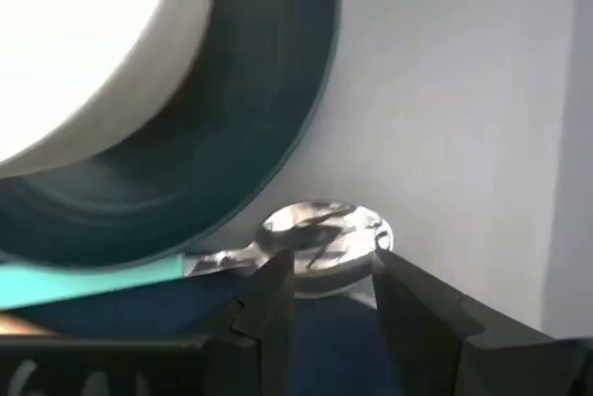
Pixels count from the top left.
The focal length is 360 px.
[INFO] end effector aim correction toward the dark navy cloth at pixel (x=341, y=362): 0.5cm right and 5.0cm down
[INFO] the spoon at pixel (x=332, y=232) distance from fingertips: 3.2cm
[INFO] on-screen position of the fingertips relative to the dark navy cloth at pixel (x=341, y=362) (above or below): above
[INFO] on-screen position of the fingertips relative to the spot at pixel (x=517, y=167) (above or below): below
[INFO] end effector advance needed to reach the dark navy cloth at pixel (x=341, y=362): 1.0cm
